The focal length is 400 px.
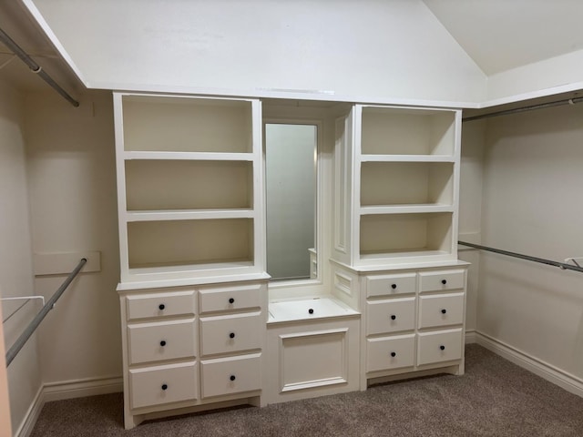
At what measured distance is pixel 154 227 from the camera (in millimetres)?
2637

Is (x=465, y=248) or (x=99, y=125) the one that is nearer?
(x=99, y=125)

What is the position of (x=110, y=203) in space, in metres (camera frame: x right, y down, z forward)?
(-1.18, -0.10, 2.61)

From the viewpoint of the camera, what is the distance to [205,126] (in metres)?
2.68

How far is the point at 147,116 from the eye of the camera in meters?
2.57

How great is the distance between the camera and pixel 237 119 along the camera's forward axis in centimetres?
273

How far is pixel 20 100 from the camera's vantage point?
235cm

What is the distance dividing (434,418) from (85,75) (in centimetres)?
301

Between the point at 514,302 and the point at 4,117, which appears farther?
the point at 514,302

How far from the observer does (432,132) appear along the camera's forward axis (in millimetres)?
3119

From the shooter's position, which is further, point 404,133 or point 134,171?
point 404,133

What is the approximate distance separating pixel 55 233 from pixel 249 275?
1.27m

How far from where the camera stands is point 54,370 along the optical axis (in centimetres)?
261

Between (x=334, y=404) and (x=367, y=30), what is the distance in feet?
8.61

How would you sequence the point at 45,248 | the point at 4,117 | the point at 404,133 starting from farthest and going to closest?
the point at 404,133, the point at 45,248, the point at 4,117

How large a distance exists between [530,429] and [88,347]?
2781 millimetres

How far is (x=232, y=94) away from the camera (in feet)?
7.72

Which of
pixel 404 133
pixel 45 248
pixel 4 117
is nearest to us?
pixel 4 117

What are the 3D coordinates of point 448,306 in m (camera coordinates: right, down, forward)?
(1.12, 0.63, 2.83)

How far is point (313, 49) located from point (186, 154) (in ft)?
4.10

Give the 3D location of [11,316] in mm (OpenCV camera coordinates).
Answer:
(-1342, 469, 1907)

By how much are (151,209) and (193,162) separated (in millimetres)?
416

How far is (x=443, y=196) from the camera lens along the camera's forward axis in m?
2.99
